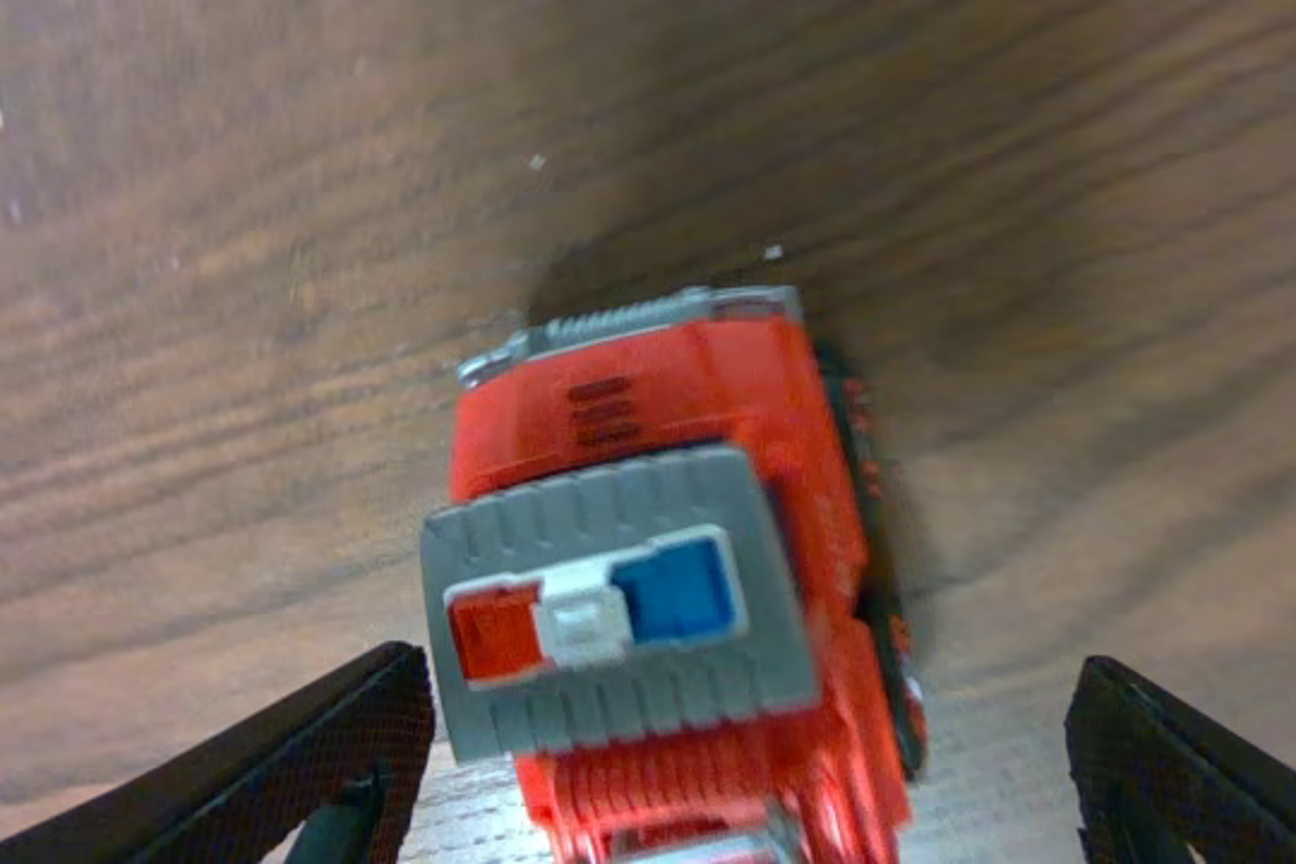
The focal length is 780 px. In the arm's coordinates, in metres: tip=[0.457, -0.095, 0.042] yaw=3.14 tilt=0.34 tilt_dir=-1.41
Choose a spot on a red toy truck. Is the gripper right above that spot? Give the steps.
Red toy truck: pixel (668, 632)
Spot straight below the gripper: (737, 714)
Gap right in the image ≈ -0.009 m
Gap up in the image ≈ 0.011 m
Image right, in the arm's axes = (cos(yaw), sin(yaw)) = (cos(3.14), sin(3.14)) = (-1.000, 0.002)
Image up, in the arm's axes = (-sin(yaw), cos(yaw)) = (-0.002, -1.000)
Move = gap right × image right + gap up × image up = -0.009 × (-1.000, 0.002) + 0.011 × (-0.002, -1.000) = (0.009, -0.011) m
Goal = tip + move = (0.457, -0.095) + (0.009, -0.011) = (0.466, -0.106) m
Distance to move = √(0.009² + (-0.011)²) = 0.014 m
Lined up (within 0.02 m)? 0.014 < 0.02, so yes
